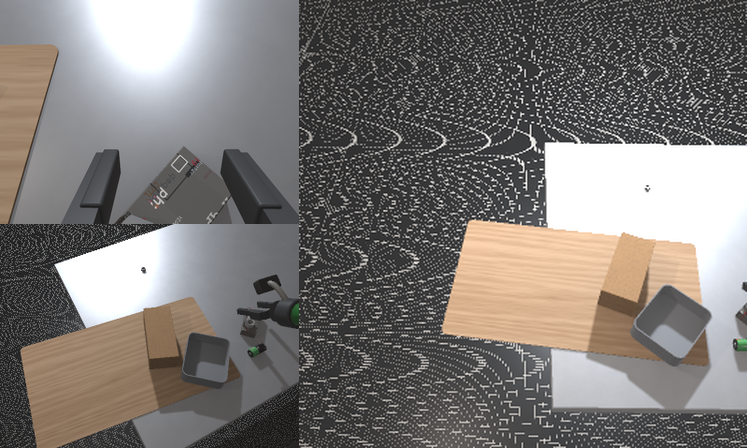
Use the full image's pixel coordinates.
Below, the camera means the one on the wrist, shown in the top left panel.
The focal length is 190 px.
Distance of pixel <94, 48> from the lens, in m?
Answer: about 0.213 meters
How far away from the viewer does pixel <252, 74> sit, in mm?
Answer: about 188 millimeters
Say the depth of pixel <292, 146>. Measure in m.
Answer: about 0.158 meters
